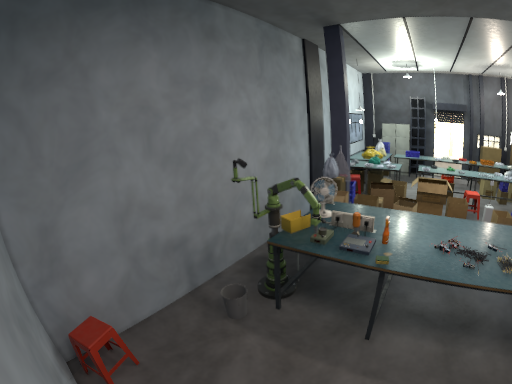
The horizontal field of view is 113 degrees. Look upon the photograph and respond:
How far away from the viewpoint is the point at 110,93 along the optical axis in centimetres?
173.4

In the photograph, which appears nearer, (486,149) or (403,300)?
(403,300)

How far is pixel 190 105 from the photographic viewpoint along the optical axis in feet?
7.878

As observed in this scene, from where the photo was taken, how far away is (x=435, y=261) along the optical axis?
1487 mm

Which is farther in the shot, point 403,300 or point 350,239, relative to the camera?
point 403,300

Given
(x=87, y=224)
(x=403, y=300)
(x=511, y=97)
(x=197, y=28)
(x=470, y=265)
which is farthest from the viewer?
(x=511, y=97)

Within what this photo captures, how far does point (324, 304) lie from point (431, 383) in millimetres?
1295

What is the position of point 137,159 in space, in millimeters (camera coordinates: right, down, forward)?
(-1006, -276, 2030)

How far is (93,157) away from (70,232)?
605 millimetres

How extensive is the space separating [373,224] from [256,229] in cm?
179.7

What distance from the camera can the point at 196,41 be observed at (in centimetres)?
231.4

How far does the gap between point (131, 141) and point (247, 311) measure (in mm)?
1873

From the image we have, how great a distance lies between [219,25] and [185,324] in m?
3.170

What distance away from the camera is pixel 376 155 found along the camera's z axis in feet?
17.396

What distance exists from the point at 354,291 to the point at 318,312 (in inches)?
19.84

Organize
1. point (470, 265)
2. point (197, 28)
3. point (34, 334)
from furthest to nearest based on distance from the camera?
point (197, 28) → point (470, 265) → point (34, 334)

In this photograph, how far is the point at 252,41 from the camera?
9.816ft

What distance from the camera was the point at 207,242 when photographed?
2806 millimetres

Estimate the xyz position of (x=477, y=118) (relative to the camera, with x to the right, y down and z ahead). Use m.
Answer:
(6.515, -2.162, 5.426)

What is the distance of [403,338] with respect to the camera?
1.686 metres

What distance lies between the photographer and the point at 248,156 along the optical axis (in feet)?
10.535

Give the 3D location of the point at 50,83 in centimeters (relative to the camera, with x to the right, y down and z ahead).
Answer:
(-146.9, -77.5, 132.3)

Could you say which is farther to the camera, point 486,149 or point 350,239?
point 486,149
